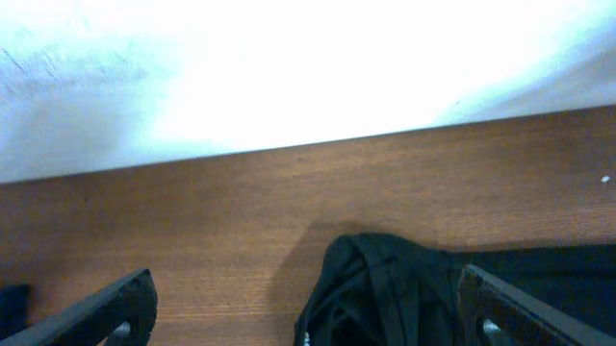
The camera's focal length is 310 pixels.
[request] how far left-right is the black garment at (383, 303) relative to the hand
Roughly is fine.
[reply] Right by 2 in
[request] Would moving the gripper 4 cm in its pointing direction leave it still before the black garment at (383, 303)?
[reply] Yes
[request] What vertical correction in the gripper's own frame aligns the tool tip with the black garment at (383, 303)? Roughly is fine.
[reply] Down by 5 in
